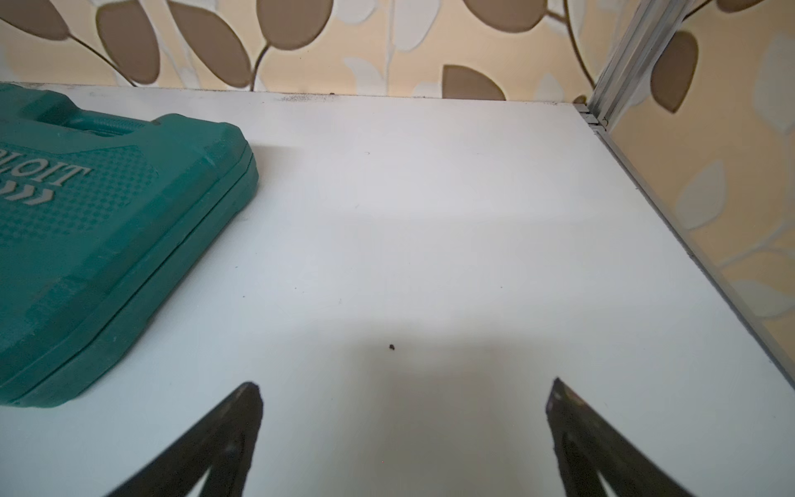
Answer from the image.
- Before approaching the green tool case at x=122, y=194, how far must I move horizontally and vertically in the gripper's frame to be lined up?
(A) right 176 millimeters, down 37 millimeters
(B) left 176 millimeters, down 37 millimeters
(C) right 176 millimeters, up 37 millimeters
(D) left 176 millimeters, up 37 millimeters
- D
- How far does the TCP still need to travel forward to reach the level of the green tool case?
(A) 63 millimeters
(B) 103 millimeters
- B
